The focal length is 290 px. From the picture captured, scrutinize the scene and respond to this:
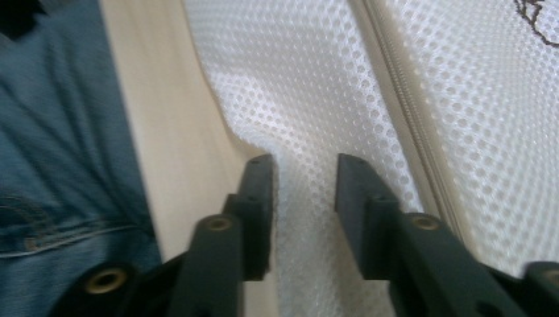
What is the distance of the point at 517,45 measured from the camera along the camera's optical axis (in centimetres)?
10.3

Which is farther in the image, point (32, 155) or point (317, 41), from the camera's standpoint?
point (32, 155)

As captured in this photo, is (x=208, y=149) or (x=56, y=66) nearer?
(x=208, y=149)

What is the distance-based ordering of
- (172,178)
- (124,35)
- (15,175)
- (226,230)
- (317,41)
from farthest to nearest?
(15,175), (124,35), (172,178), (317,41), (226,230)

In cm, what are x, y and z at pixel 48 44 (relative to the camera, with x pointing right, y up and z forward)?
(-16.2, 8.0, 20.0)

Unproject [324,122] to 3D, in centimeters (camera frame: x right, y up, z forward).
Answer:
(1.6, 1.2, 9.8)

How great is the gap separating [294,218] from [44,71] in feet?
0.68

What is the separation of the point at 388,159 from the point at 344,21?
0.05 m

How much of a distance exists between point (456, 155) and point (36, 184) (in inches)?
8.85

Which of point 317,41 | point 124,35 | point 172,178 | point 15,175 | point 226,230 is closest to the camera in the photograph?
point 226,230

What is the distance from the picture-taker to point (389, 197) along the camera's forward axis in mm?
70

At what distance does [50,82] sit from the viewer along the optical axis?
19.3cm

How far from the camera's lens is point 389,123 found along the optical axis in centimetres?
8.9

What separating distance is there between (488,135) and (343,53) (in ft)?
0.17

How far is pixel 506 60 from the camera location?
0.10 m

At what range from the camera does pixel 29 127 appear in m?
0.18

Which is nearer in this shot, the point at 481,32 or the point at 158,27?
the point at 481,32

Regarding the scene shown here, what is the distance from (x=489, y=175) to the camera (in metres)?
0.09

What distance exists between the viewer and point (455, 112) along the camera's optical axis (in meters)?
0.09

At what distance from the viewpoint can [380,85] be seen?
9.0cm

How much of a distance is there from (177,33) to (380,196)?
0.13 m

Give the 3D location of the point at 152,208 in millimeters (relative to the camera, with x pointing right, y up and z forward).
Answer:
(-56, -22, 127)

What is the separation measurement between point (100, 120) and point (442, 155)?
207 mm
